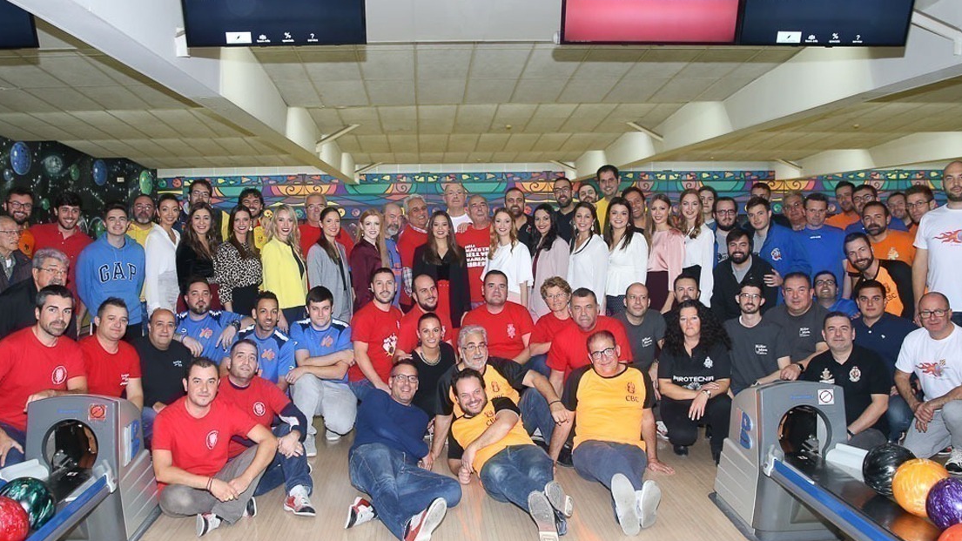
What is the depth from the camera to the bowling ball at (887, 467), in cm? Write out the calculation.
Edges: (898, 444), (871, 488)
Real span across the view ≈ 15.4 cm
Apparent span = √((898 - 871)² + (488 - 444)²) = 52 px
Focal length ≈ 730 px
Distance from the camera = focal length · real span / apparent span = 730 · 15.4 / 52 = 216.2 cm
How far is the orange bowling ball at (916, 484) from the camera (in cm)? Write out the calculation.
Edges: (931, 460), (904, 510)
Real span across the view ≈ 15.8 cm
Apparent span = √((931 - 904)² + (510 - 460)²) = 57 px
Distance from the camera = focal length · real span / apparent span = 730 · 15.8 / 57 = 202.4 cm
